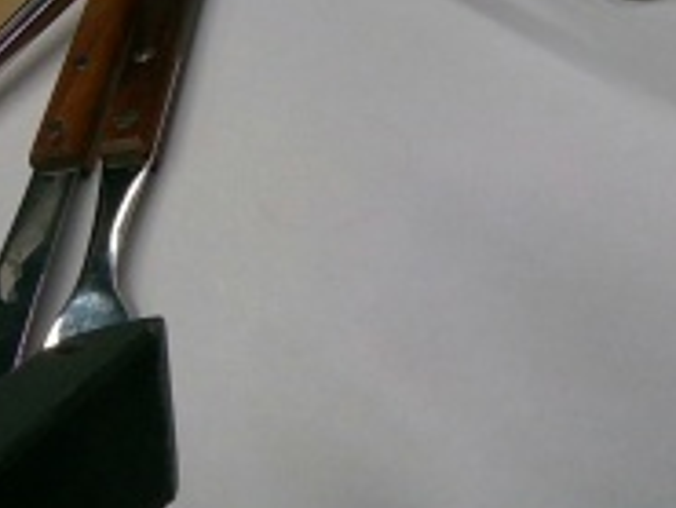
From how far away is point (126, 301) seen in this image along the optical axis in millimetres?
187

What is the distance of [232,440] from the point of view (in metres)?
0.16

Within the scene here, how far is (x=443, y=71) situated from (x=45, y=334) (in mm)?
115

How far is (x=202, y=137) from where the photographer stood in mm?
219

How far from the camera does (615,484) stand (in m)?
0.13

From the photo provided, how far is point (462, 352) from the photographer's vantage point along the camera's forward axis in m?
0.16

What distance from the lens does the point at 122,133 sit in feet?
0.69

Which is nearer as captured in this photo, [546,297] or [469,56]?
[546,297]

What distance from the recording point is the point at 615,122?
184mm

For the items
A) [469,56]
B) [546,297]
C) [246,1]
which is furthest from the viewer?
[246,1]

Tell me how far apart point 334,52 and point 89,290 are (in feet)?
0.31

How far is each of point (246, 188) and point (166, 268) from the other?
28mm

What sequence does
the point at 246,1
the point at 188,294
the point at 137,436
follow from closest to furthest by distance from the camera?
the point at 137,436
the point at 188,294
the point at 246,1

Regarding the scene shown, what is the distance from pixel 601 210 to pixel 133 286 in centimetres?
10.7

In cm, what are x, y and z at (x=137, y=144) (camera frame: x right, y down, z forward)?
(-4.8, -2.7, 20.8)

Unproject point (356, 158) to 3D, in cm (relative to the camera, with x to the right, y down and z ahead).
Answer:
(0.5, -2.3, 19.9)

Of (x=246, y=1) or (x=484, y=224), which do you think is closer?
(x=484, y=224)

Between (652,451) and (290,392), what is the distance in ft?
0.23

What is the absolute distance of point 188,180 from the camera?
0.686 feet

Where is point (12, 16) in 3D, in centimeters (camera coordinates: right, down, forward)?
(-9.7, -7.2, 26.2)

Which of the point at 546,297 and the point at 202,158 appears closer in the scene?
the point at 546,297

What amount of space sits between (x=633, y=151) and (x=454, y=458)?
0.277ft

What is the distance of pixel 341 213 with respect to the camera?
0.19 metres
